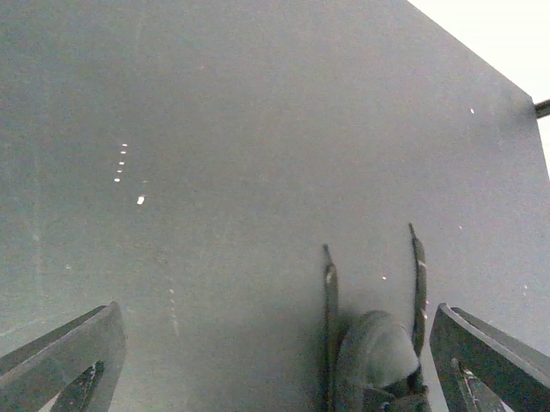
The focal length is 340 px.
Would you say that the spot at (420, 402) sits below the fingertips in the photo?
Yes.
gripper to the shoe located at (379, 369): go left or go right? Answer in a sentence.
From the hand's current position, the shoe located at (379, 369) is to the right.
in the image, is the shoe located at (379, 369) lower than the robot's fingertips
Yes.
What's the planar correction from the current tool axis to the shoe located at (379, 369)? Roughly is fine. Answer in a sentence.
The alignment correction needed for the shoe located at (379, 369) in the gripper's own frame is 0.08 meters right and 0.17 meters down.
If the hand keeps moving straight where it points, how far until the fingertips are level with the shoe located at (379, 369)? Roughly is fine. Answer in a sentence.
Counting only the direction the gripper points, the shoe located at (379, 369) is ahead of the jaw tips by 0.12 meters.
